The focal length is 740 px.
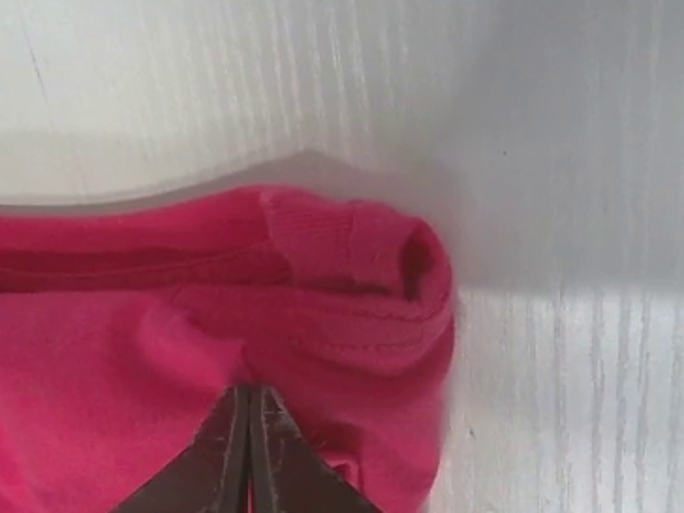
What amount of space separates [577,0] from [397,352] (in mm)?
71

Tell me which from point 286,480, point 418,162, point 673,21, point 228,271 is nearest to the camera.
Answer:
point 286,480

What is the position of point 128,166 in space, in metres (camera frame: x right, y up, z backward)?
(-0.053, 0.022, -0.180)

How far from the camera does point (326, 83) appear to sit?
0.496 feet

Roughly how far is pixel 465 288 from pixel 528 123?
0.122 ft

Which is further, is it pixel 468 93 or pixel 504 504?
pixel 504 504

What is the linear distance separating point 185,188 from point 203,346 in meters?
0.042

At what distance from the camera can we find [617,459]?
0.532 ft

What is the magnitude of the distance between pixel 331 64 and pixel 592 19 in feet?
0.157

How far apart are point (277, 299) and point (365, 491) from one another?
0.048 metres

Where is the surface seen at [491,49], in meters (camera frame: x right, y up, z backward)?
(0.026, 0.036, -0.137)

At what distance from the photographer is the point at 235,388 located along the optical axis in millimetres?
142

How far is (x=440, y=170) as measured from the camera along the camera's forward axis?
0.149 m

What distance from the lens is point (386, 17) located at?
141 millimetres

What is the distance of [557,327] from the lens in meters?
0.154

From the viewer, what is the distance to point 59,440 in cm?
16.1

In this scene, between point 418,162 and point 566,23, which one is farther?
point 418,162

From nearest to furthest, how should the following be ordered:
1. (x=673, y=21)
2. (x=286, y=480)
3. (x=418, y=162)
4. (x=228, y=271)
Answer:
(x=286, y=480)
(x=673, y=21)
(x=418, y=162)
(x=228, y=271)

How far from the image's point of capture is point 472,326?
0.162m

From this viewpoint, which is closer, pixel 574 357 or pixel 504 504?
pixel 574 357

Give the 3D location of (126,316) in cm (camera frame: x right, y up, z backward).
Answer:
(-4.9, -1.3, -16.1)

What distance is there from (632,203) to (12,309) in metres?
0.138

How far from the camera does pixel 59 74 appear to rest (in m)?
0.177
